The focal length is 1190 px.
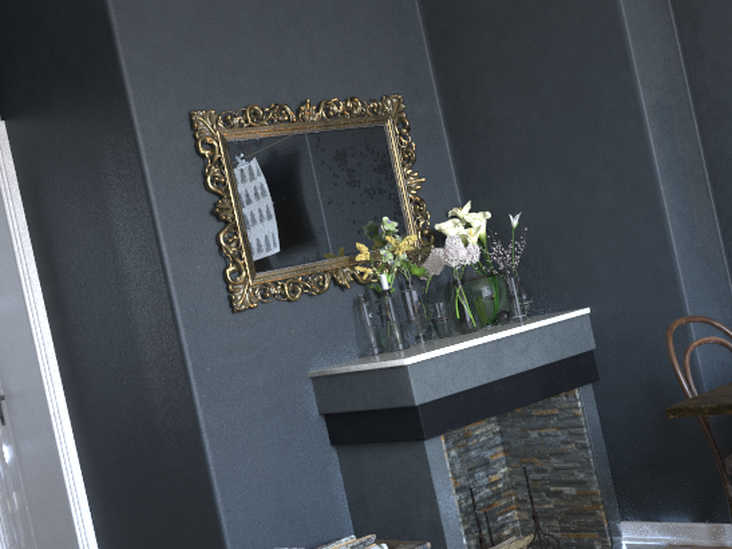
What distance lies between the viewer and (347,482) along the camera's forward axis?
4.67 m

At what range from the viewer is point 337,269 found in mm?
4788

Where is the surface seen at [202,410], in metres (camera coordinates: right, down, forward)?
(-0.59, 0.49, 4.37)

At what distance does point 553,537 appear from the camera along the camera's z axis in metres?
5.01

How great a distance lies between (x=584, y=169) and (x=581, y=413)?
3.24 ft

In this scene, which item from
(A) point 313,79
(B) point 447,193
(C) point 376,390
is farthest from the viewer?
(B) point 447,193

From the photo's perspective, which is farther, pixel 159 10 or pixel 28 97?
pixel 28 97

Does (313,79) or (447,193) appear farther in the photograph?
(447,193)

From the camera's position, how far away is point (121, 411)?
4829 millimetres

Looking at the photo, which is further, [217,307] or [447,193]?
[447,193]

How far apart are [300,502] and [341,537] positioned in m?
0.24

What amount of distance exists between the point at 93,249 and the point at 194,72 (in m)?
0.82

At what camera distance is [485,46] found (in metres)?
5.01

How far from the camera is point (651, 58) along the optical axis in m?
4.48

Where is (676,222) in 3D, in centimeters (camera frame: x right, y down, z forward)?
(118, -20, 444)

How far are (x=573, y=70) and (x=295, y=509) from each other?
202 cm

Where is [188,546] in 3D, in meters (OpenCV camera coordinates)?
(-0.67, 1.04, 4.58)

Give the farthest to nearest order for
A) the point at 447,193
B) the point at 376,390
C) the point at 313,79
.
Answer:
the point at 447,193 > the point at 313,79 > the point at 376,390

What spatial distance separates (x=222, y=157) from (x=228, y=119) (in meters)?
0.15

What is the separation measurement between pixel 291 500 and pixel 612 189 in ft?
5.66

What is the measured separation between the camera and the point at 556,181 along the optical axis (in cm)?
482

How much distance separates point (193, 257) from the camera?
4.43 m

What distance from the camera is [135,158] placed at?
4.39 m
